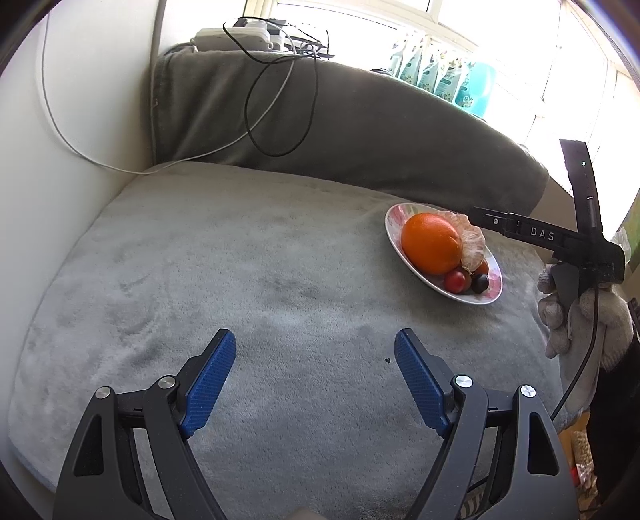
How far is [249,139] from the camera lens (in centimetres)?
34.3

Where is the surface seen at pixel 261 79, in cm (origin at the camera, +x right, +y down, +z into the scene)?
(-7.8, -26.8, 27.3)

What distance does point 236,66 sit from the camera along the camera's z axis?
25.3 centimetres

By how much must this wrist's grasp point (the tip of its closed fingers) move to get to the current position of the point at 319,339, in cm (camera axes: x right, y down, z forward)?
(0.3, 2.2, 5.6)

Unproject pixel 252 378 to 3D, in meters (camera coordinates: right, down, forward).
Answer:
(-0.043, 0.077, 0.154)

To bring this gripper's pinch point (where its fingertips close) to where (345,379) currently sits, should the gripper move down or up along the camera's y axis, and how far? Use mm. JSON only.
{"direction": "down", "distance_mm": 48}

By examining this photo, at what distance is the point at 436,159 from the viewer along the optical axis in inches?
14.37

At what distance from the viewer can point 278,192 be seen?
0.322 m

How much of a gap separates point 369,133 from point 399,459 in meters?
0.406

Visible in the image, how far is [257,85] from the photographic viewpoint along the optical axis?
0.278 meters

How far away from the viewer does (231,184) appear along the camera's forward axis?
31.5 centimetres

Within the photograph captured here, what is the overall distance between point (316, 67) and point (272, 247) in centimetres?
26.6

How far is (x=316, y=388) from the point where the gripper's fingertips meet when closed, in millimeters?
57

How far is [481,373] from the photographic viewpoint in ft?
0.595

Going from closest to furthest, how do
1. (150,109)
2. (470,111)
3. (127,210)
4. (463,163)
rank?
(127,210) < (150,109) < (463,163) < (470,111)

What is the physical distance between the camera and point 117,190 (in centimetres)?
26.0

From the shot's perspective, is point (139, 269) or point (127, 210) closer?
point (139, 269)

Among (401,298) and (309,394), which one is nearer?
(309,394)

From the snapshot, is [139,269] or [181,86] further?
[181,86]

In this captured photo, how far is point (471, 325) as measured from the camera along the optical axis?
0.223m

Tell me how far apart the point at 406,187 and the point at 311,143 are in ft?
0.613

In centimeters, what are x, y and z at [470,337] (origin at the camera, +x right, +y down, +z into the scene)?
(16.1, 7.3, 21.1)

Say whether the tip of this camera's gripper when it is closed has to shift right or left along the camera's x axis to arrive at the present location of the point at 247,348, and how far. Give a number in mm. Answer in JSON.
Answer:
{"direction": "left", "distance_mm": 49}

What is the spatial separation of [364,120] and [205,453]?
16.80 inches

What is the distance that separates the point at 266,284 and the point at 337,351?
8.6cm

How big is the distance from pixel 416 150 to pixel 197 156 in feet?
1.204

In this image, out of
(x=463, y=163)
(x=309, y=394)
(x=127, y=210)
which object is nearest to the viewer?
(x=309, y=394)
